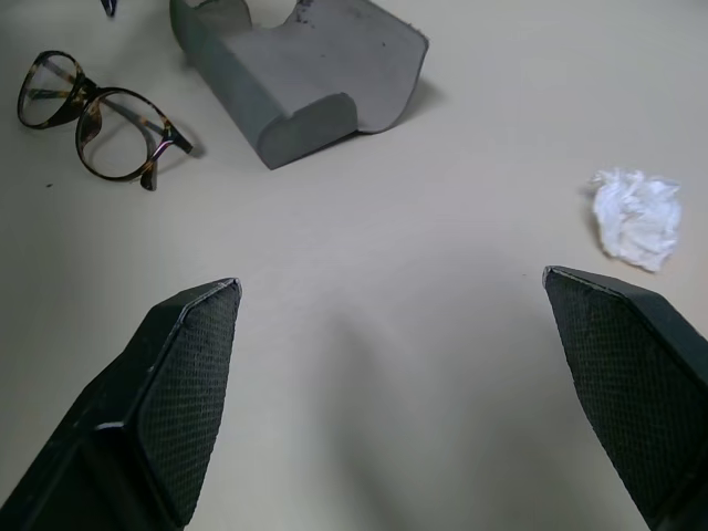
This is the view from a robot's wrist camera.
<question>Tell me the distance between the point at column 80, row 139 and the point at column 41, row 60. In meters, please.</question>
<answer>0.108 m.</answer>
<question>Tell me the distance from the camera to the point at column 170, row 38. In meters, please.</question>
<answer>0.323 m.</answer>
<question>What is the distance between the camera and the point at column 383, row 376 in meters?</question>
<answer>0.169 m.</answer>
